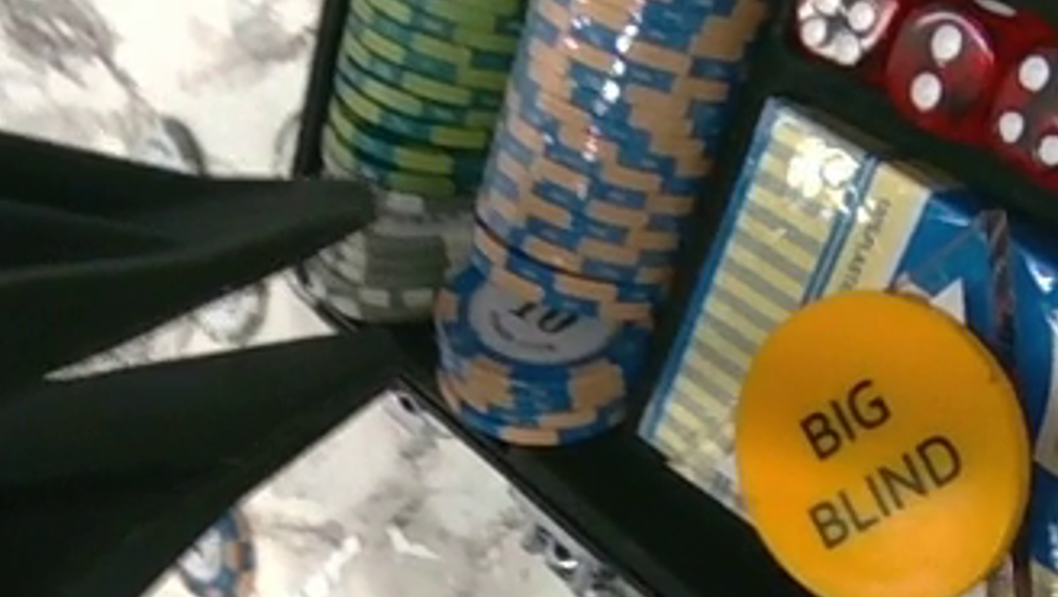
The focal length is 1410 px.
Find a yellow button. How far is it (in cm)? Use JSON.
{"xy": [878, 424], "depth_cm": 20.4}
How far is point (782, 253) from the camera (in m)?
0.224
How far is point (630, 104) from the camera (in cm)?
22.0
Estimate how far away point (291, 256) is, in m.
0.216
